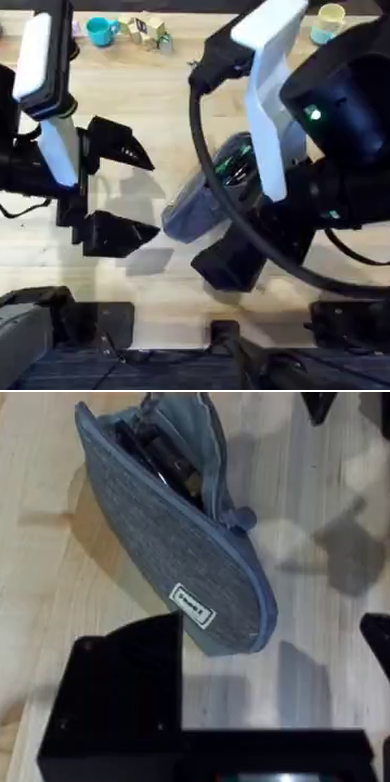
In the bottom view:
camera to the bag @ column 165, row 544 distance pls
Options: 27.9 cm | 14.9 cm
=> 27.9 cm
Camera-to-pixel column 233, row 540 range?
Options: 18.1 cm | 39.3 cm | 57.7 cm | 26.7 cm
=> 26.7 cm
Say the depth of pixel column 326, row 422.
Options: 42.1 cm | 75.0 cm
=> 42.1 cm
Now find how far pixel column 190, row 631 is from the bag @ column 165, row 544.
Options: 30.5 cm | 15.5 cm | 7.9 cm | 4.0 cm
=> 7.9 cm
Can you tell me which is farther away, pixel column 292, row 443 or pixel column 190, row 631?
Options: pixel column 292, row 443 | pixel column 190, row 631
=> pixel column 292, row 443
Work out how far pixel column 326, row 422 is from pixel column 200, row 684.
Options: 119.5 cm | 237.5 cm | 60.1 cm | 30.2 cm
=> 30.2 cm
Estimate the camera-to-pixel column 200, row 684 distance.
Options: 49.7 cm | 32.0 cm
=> 32.0 cm
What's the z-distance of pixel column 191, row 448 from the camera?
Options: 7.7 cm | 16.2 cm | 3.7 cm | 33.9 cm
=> 33.9 cm
